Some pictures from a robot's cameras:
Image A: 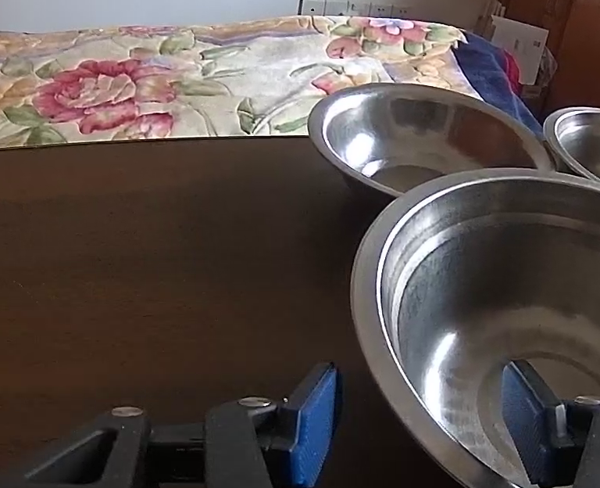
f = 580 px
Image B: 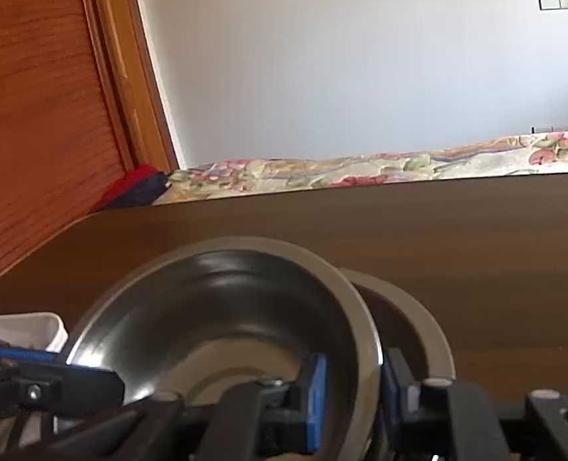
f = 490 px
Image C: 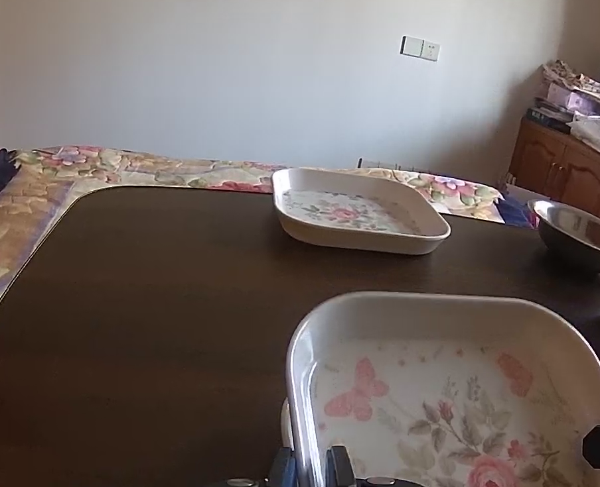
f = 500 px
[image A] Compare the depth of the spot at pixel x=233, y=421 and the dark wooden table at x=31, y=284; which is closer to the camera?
spot at pixel x=233, y=421
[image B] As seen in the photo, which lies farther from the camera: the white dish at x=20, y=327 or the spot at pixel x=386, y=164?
spot at pixel x=386, y=164
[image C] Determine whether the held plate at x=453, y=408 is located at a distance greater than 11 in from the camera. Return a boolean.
False
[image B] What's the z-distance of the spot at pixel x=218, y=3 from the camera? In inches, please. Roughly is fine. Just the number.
86
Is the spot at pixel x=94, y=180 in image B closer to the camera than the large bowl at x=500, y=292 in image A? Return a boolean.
False
